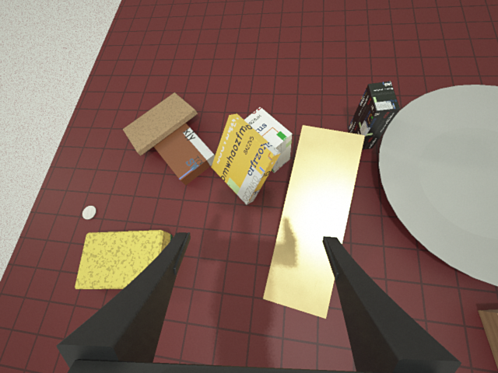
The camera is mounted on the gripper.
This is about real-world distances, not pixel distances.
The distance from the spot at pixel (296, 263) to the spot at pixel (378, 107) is 191 mm.
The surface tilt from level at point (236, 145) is 53°.
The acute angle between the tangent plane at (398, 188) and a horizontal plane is 23°.
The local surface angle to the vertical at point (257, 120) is 90°.
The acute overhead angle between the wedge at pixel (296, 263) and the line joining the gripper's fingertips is 76°.
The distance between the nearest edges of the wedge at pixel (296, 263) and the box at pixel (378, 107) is 11 mm.
